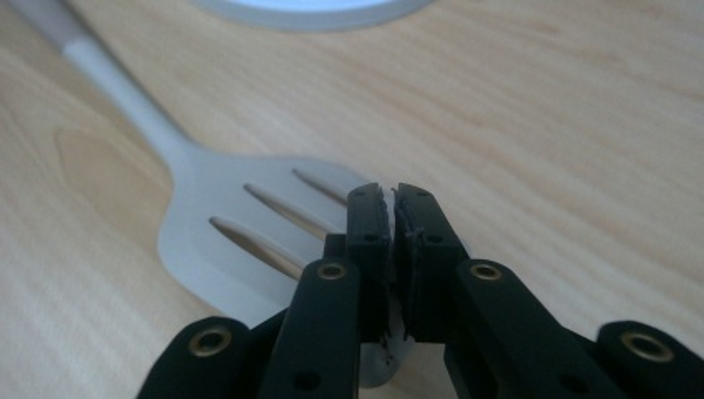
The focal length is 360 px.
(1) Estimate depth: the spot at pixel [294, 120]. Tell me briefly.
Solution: About 17.2 cm from the camera.
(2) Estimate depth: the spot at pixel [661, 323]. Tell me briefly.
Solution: Estimated at 13.1 cm.
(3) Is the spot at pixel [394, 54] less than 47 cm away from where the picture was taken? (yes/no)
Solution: yes
